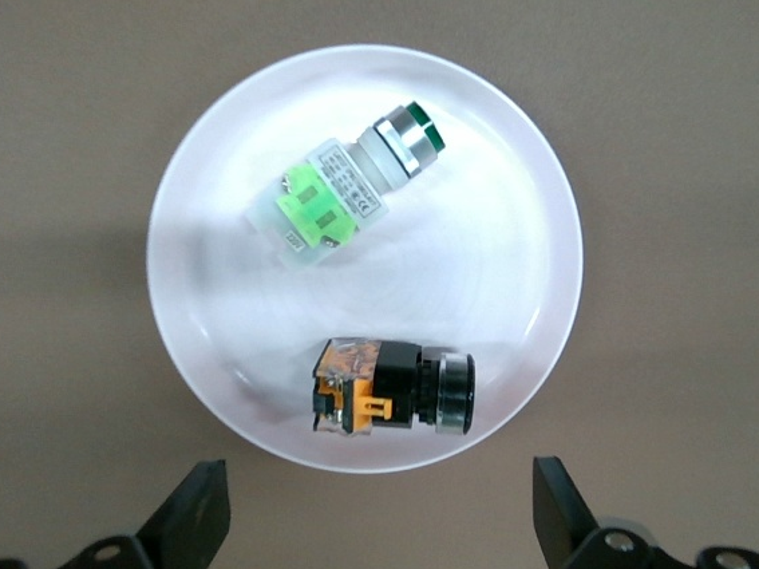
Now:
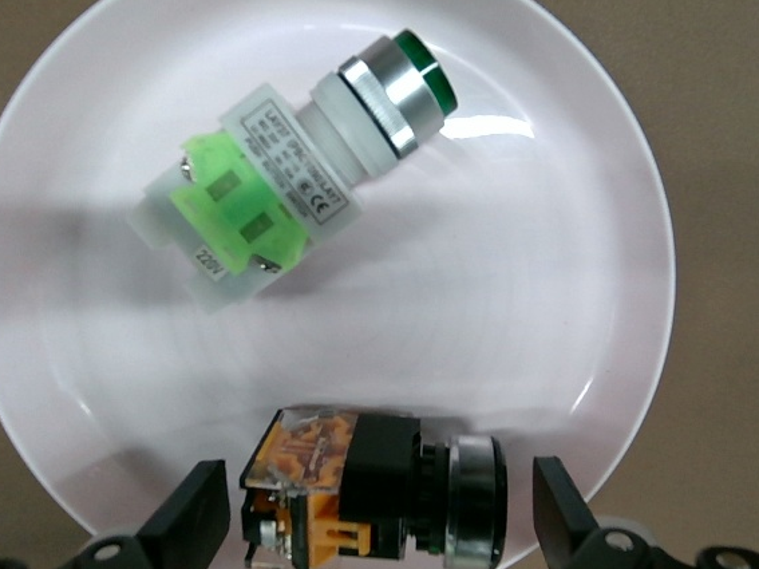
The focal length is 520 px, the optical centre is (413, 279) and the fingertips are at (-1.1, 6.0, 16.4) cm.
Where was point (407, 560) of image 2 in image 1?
[413, 428]
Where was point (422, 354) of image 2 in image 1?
[423, 304]
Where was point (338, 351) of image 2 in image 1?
[368, 301]
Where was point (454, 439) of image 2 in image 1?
[443, 355]
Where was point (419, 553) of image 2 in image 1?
[421, 424]
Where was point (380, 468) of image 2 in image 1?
[397, 367]
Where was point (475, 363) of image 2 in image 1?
[458, 310]
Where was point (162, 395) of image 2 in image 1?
[253, 329]
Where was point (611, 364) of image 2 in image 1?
[545, 312]
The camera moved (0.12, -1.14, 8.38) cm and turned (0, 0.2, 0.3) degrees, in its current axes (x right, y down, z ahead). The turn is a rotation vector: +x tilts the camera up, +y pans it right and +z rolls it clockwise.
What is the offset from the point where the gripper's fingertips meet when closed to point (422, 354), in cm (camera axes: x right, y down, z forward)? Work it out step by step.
Match in image 1: (423, 304)
Lens distortion: small
Without the rotation = (423, 304) rotated by (0, -0.2, -0.3) degrees = (421, 304)
Parallax in y = 304 − 354 = -50 px
Pixels from centre = 304 − 279 = 25 px
Depth = (focal length × move down − pixels from centre × move ahead) / parallax = (520 × (-1.14) − 25 × 8.38) / (-50) = (-592.8 − 209.5) / (-50) = -802.3 / (-50) = 16.0 cm
Right of the camera = (x − centre x) × depth / focal length = (422 − 413) × 16.0 / 520 = 0.3 cm
Down from the camera = (y − centre y) × depth / focal length = (354 − 279) × 16.0 / 520 = 2.3 cm
Offset = (right, down, depth) − fingertips = (0.3, 2.3, 16.0) − (-1.1, 6.0, 16.4) = (1.4, -3.7, -0.4) cm
If I closed now, would that point be between the fingertips? no
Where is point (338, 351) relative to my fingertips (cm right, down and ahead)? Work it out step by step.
Match in image 1: (368, 301)
Lens distortion: small
Without the rotation = (368, 301) rotated by (0, -0.2, -0.3) degrees = (366, 301)
Parallax in y = 301 − 351 = -50 px
Pixels from centre = 301 − 279 = 22 px
Depth = (focal length × move down − pixels from centre × move ahead) / parallax = (520 × (-1.14) − 22 × 8.38) / (-50) = (-592.8 − 184.36) / (-50) = -777.16 / (-50) = 15.5 cm
Right of the camera = (x − centre x) × depth / focal length = (338 − 413) × 15.5 / 520 = -2.2 cm
Down from the camera = (y − centre y) × depth / focal length = (351 − 279) × 15.5 / 520 = 2.1 cm
Offset = (right, down, depth) − fingertips = (-2.2, 2.1, 15.5) − (-1.1, 6.0, 16.4) = (-1.1, -3.9, -0.9) cm
If I closed now, would that point be between the fingertips? no
